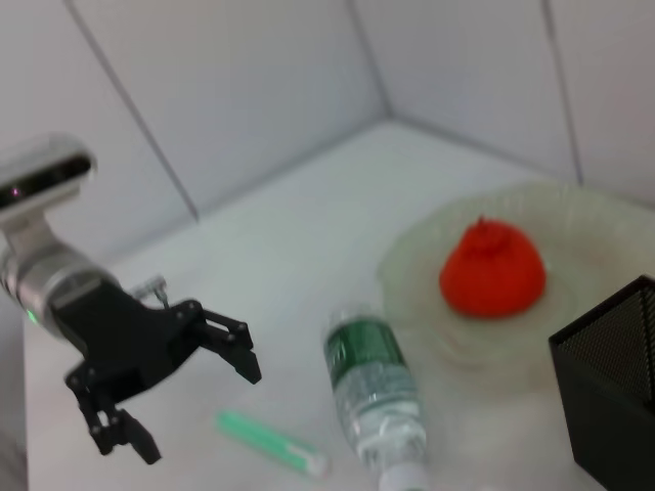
Question: Could you estimate how far the bottle is from the camera?
Answer: Its depth is about 0.412 m.

